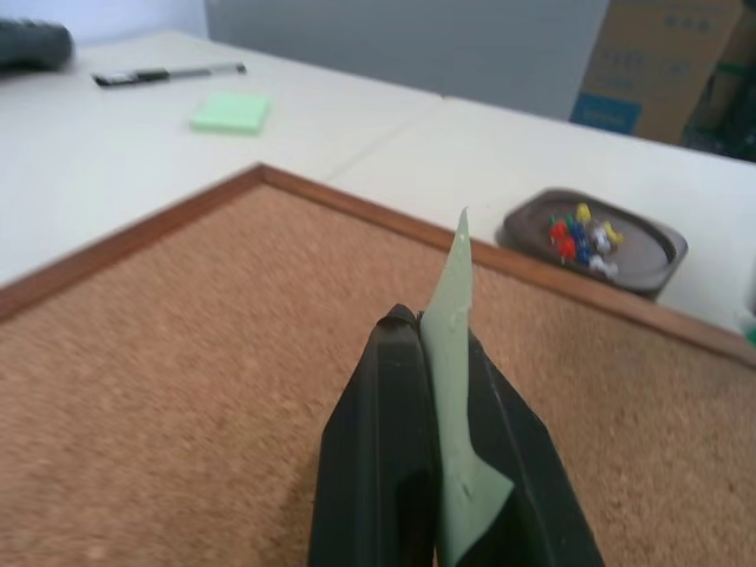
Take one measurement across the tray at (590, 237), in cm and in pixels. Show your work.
Actual size ≈ 9.2 cm
Edges: (514, 209), (677, 269)
Size in the image = √((677 − 514)² + (269 − 209)²) = 174 px
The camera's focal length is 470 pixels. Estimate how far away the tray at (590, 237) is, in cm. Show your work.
Distance = focal length × actual size / size in the image = 470 × 9.2 / 174 = 24.9 cm
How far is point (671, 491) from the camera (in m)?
0.141
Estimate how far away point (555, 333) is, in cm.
19.3
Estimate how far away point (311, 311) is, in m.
0.190
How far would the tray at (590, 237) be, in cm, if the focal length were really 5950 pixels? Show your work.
Distance = focal length × actual size / size in the image = 5950 × 9.2 / 174 = 314.6 cm
